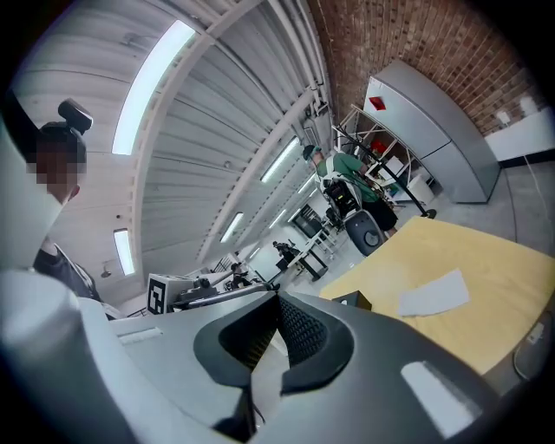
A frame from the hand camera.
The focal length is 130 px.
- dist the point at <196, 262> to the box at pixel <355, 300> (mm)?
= 4705
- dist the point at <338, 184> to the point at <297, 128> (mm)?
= 2418
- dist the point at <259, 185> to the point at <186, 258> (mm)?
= 3098
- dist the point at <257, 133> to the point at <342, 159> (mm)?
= 1747
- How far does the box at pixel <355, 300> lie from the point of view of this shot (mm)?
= 302
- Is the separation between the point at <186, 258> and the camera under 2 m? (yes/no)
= No
